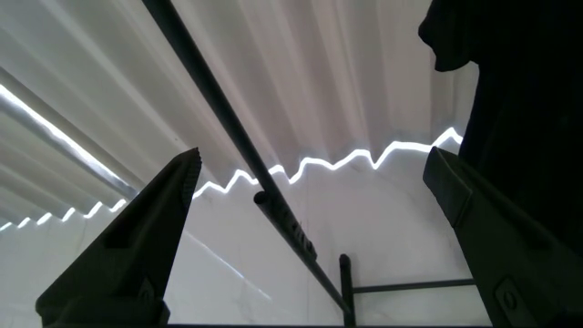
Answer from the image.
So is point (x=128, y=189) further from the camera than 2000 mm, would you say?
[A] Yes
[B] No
B
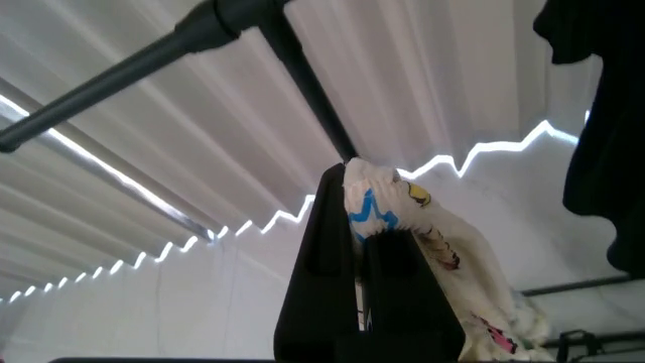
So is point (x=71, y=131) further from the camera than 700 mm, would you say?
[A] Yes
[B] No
A
